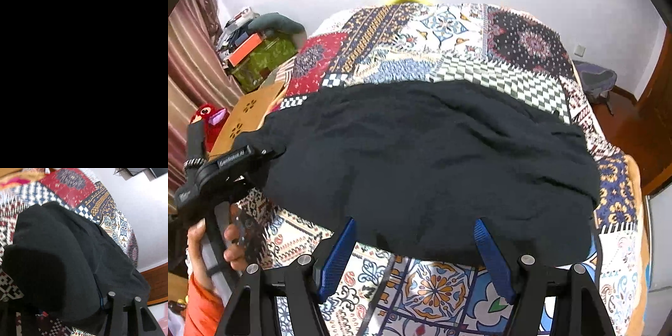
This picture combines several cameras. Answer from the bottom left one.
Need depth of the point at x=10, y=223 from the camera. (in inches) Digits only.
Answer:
3.9
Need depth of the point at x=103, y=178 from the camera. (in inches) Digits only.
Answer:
33.4
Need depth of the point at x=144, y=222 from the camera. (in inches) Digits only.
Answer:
43.9
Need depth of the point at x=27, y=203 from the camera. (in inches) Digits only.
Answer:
5.8
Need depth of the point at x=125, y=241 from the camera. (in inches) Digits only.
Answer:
18.6
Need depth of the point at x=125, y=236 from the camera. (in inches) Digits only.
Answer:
18.5
